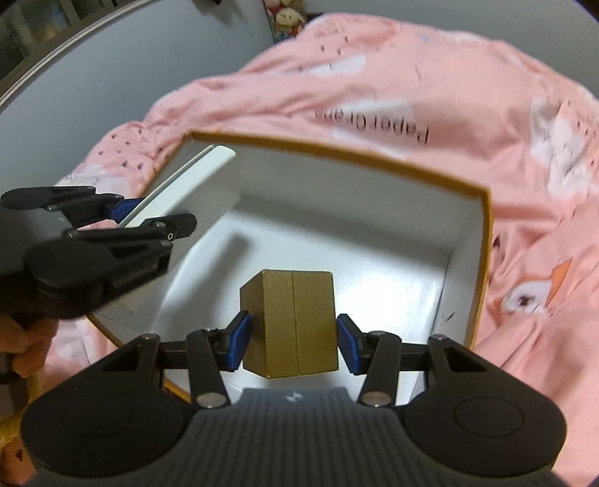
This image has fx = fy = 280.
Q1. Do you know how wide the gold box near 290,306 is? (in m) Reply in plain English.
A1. The gold box near 290,306 has a width of 0.040 m.

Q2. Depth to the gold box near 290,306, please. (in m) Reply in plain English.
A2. From where the picture was taken, the gold box near 290,306 is about 0.131 m away.

